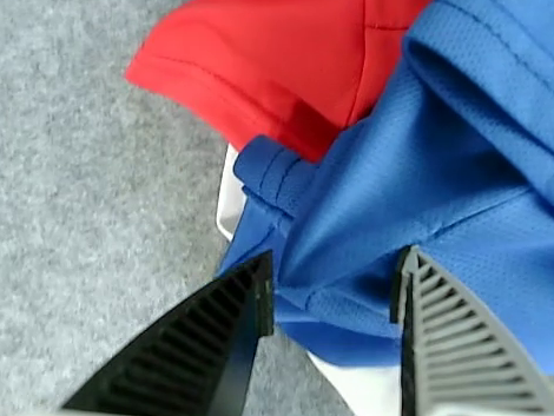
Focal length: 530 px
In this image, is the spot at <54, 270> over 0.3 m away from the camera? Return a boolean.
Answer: false
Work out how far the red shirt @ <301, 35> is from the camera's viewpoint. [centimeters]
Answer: It's roughly 17.5 cm from the lens.
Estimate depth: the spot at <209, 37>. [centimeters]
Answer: Roughly 18.0 cm from the viewpoint.
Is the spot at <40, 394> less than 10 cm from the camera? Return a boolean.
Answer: false
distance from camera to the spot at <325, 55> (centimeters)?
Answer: Estimated at 17.5 cm.
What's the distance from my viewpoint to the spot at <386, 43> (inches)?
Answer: Roughly 6.9 in from the viewpoint.
